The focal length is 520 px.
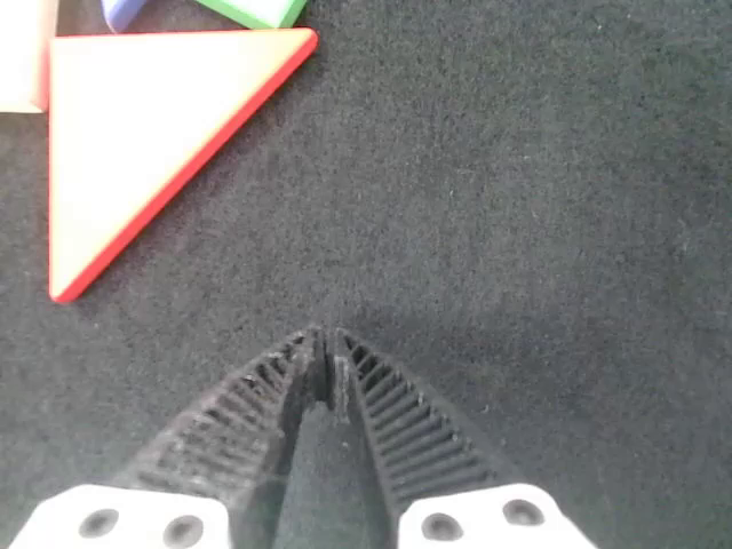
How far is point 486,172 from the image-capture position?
0.460 feet

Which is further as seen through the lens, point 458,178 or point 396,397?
point 458,178

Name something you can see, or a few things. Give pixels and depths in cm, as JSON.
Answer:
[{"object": "red triangle", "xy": [132, 142], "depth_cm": 12.9}]

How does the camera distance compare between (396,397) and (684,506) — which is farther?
(684,506)

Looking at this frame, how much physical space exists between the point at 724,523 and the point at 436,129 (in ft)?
0.421

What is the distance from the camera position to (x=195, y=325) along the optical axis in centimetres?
13.6

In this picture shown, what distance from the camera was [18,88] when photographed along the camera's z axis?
134 millimetres

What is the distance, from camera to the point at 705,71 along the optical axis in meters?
0.143

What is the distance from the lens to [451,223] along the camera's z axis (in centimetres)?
13.9

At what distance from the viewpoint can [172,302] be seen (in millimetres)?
136

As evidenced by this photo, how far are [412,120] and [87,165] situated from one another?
3.28 inches

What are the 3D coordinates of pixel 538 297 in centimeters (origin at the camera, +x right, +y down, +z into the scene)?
(4.7, 0.8, 13.8)

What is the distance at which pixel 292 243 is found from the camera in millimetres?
138

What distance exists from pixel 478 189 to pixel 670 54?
0.066 meters

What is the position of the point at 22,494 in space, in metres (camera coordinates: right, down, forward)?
(-0.086, 0.058, 0.133)

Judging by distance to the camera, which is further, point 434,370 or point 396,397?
point 434,370

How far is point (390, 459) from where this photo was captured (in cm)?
8.7
